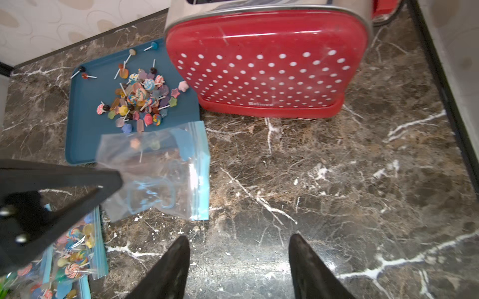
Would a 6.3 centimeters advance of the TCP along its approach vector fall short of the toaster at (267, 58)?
yes
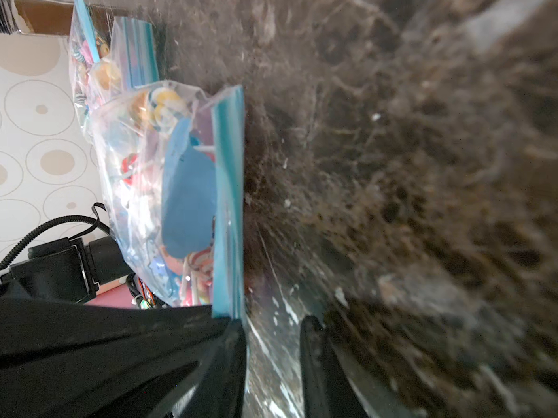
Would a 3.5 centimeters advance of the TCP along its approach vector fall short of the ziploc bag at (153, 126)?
yes
